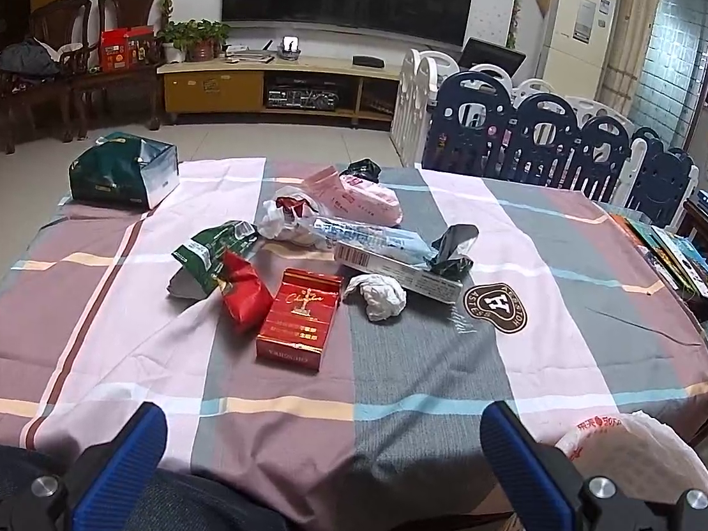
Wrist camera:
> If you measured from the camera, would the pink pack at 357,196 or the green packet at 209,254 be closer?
The green packet, it seems.
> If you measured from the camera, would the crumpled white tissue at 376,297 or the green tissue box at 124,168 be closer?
The crumpled white tissue, it seems.
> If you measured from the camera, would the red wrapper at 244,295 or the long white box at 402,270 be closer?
The red wrapper, it seems.
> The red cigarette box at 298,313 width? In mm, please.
I'd say 55 mm.
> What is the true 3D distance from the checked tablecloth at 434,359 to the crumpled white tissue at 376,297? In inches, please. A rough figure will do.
3 in or so.
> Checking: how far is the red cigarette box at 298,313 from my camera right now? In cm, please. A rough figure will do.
Depth: 35 cm.
